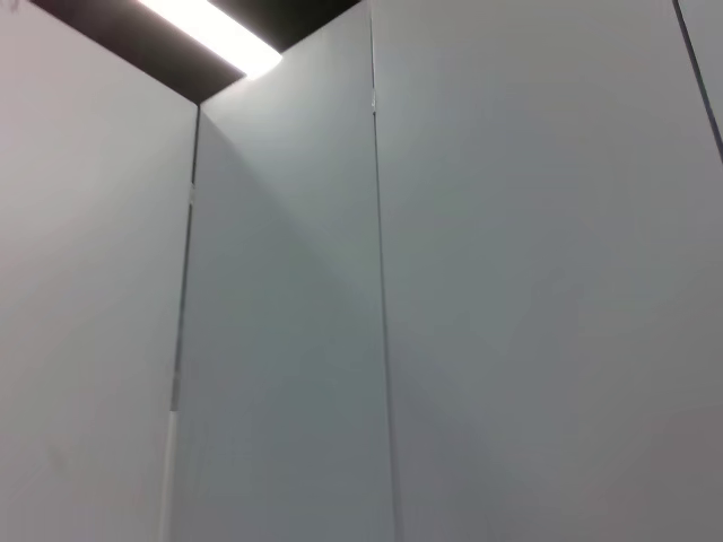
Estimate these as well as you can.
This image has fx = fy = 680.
The spot at pixel (105, 201) and the spot at pixel (366, 300): distance (inches)? Just the number.
Answer: 18.7
Depth of the spot at pixel (52, 480) from the viewer (inches)? Just the number.
Answer: 36.4
What's the range from the camera to the spot at pixel (42, 473) (inches)? Just the number.
Answer: 36.1
Which of the spot at pixel (129, 409) or the spot at pixel (554, 189) is the shorter distance from the camera?
Answer: spot at pixel (554, 189)
I need to know: is the spot at pixel (105, 201) nearer the camera than the spot at pixel (366, 300) is? Answer yes or no.
Answer: no
